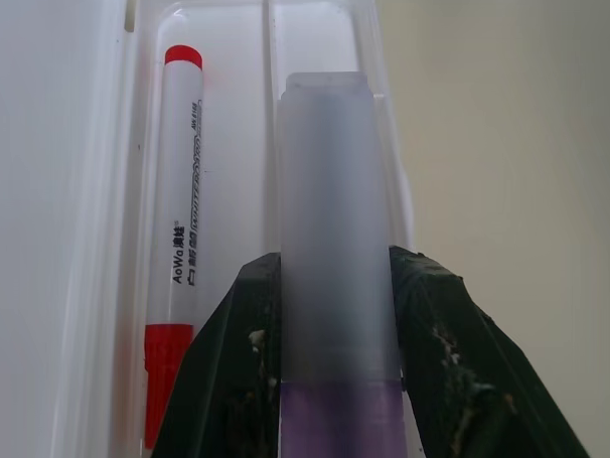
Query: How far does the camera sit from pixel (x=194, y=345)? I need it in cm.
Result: Close to 6.5 centimetres.
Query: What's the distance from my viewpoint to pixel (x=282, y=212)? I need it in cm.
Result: The depth is 9.5 centimetres.
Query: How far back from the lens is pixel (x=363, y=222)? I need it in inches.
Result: Pixel (x=363, y=222) sits about 3.5 inches away.
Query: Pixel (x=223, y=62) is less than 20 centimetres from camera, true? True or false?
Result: True
